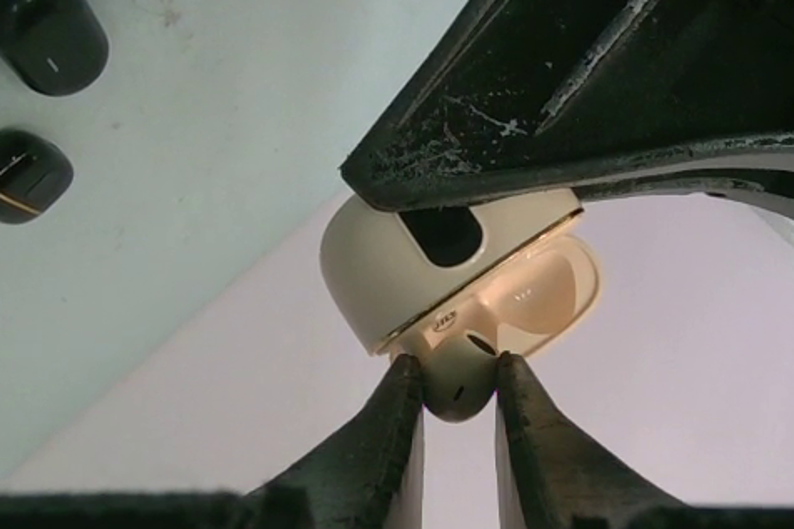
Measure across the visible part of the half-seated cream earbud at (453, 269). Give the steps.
Physical size ≈ 4.5 cm
Edges: (368, 347), (538, 194)
Size in pixels = √((538 - 368)² + (347 - 194)²) = 229 px
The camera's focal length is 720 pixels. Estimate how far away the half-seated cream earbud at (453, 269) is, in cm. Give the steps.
Depth = focal length × physical size / size in pixels = 720 × 4.5 / 229 = 14.1 cm
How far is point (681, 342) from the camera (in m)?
0.86
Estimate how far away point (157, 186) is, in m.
0.48
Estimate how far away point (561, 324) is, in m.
0.16
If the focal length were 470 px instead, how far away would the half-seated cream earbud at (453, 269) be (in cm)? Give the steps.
Depth = focal length × physical size / size in pixels = 470 × 4.5 / 229 = 9.2 cm
